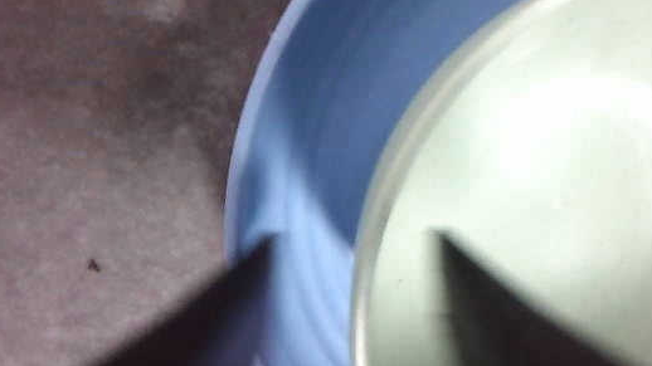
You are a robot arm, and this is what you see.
Q: Would a gripper entering from the right border of the photo reach the bowl at column 575, row 185 sooner than one entering from the left border?
A: yes
Q: Which way should the camera pan to push the bowl at column 575, row 185 out of the frame as quickly as possible: left or right?
A: left
